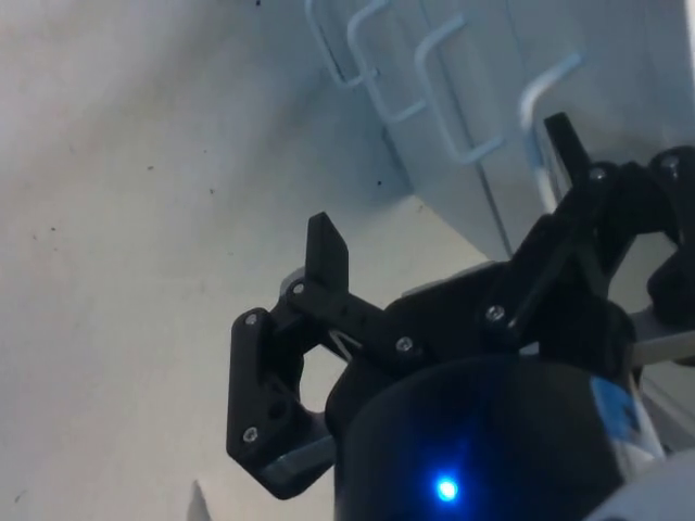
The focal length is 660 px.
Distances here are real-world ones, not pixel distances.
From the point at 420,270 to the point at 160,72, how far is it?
11.62 inches

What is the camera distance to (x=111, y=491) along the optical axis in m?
0.616

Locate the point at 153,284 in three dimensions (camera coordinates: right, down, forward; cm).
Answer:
(-15.7, 1.0, 53.2)

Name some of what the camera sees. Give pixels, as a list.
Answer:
- white wire handle (530, 100)

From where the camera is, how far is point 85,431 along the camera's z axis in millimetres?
574

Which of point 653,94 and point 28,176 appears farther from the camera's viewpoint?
point 28,176

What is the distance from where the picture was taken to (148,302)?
53.7 centimetres

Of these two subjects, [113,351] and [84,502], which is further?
[84,502]

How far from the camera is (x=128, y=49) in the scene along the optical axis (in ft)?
1.462

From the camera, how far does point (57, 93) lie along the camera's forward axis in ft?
1.451

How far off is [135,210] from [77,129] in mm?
70

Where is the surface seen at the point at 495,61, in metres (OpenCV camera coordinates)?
(0.062, -0.090, 0.283)

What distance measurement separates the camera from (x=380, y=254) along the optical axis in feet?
1.976

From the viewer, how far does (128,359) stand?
556mm

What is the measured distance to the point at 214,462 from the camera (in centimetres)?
64.7

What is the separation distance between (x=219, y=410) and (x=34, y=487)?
0.556 feet

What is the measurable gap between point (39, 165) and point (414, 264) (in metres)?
0.327

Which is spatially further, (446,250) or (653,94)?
(446,250)
